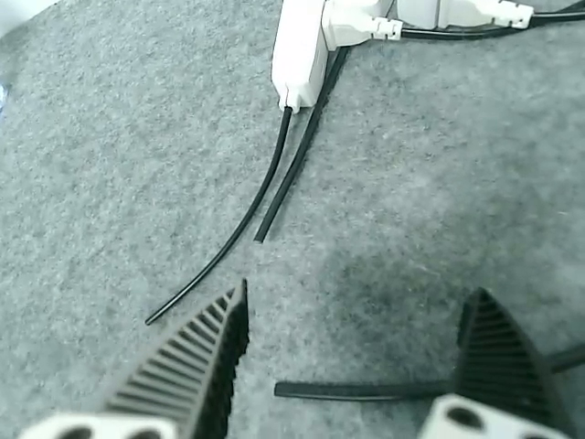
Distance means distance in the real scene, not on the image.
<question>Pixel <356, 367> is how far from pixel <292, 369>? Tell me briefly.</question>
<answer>The Euclidean distance from pixel <292, 369> to pixel <356, 367> measures 1.0 in.</answer>
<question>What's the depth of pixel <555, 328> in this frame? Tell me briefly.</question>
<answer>Measured from the camera, pixel <555, 328> is 5.6 in away.</answer>
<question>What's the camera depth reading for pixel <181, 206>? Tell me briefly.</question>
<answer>The camera is separated from pixel <181, 206> by 8.9 in.</answer>
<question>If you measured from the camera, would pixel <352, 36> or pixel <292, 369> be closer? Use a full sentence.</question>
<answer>Out of pixel <352, 36> and pixel <292, 369>, closest to the camera is pixel <292, 369>.</answer>
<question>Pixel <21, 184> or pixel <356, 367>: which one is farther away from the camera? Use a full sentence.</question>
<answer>Of pixel <21, 184> and pixel <356, 367>, the one farther from the camera is pixel <21, 184>.</answer>
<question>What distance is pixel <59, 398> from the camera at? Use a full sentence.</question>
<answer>The distance between the camera and pixel <59, 398> comes out to 8.2 in.</answer>
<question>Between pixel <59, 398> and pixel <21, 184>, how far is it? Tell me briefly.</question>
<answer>As the crow flies, pixel <21, 184> to pixel <59, 398> is 6.4 in.</answer>
